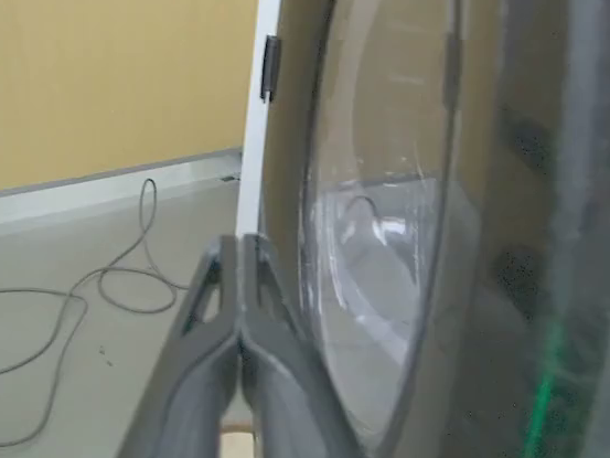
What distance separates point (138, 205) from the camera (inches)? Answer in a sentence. Looking through the camera, point (138, 205) is about 47.2 inches away.
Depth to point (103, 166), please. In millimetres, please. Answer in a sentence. Looking through the camera, point (103, 166) is about 1129 millimetres away.
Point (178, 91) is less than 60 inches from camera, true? yep
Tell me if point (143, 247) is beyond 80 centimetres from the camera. yep
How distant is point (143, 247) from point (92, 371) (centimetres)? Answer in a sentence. The straight-line distance between point (92, 371) and point (143, 247) is 34.2 centimetres.
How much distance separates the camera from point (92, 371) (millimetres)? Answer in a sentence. From where the picture was taken, point (92, 371) is about 763 millimetres away.
